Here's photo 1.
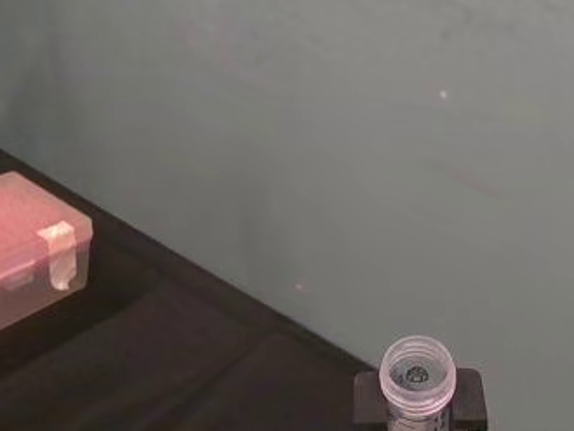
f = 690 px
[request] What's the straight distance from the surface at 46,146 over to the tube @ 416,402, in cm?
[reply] Roughly 116.2 cm.
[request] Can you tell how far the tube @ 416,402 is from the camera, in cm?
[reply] Depth: 14.3 cm.
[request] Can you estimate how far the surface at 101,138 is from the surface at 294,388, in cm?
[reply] About 76.8 cm apart.
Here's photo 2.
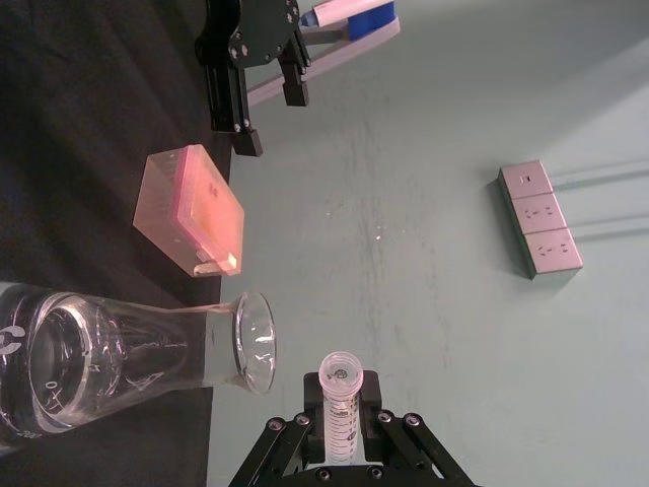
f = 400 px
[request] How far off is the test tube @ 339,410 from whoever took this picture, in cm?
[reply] Close to 14.5 cm.
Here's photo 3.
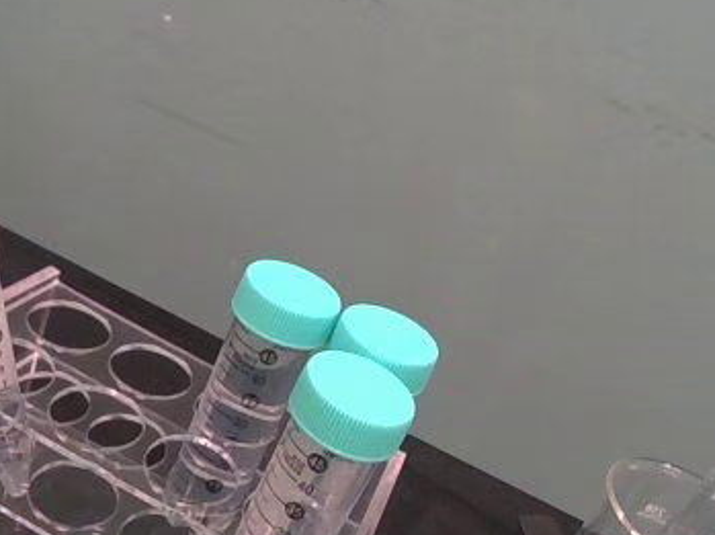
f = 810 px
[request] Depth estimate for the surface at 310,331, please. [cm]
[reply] 25.2 cm from the camera.
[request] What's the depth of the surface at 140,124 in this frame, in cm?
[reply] Maybe 81.0 cm.
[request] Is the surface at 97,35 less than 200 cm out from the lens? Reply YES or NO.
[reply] YES.
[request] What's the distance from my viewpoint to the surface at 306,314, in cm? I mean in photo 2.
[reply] 84.0 cm from the camera.
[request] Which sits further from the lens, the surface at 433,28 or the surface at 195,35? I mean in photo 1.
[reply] Probably the surface at 195,35.
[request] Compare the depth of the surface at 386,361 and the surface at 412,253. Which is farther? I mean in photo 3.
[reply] It would be the surface at 412,253.
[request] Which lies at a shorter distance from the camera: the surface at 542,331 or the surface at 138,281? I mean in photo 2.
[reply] The closer one is the surface at 138,281.
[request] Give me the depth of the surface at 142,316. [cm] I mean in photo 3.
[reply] Depth: 43.5 cm.
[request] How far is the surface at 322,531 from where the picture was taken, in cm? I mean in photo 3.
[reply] 23.1 cm from the camera.
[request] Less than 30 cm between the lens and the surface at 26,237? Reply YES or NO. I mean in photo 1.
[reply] NO.
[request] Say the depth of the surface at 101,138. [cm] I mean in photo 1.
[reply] It's 111.6 cm away.
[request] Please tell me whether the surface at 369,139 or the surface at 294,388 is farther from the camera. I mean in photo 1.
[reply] I think the surface at 369,139.
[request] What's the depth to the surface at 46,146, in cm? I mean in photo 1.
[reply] 121.2 cm or so.
